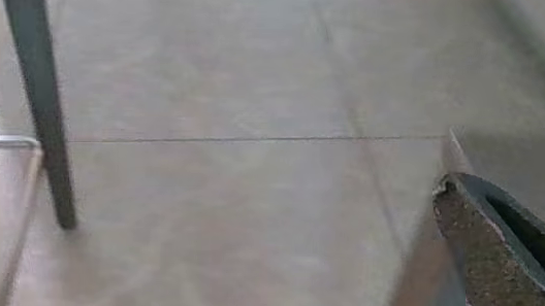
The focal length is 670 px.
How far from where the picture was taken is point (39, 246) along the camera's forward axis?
3.177 ft

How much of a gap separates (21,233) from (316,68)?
2.297 feet

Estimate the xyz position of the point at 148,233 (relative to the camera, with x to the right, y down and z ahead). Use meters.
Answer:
(-0.195, 0.125, 1.017)

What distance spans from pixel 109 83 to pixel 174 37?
21.5 cm

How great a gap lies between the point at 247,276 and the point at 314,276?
98 mm

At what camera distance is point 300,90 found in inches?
53.09

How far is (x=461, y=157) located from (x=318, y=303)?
647 mm

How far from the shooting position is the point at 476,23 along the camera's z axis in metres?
1.596

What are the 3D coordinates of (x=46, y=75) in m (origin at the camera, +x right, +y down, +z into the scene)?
(-0.282, -0.098, 0.806)

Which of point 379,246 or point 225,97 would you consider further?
point 225,97

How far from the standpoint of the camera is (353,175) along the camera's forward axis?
3.837 feet

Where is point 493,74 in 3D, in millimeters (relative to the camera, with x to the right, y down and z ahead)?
(425, -150, 1442)

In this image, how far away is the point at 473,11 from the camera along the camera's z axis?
1.636 metres

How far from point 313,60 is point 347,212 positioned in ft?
1.451

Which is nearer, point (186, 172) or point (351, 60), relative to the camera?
point (186, 172)

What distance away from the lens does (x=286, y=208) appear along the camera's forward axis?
1091 mm

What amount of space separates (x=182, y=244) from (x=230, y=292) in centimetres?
11.3

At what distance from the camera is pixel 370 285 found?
38.93 inches

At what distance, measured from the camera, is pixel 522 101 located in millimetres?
1380

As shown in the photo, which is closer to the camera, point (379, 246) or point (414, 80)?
point (379, 246)

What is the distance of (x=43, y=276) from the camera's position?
0.927 m
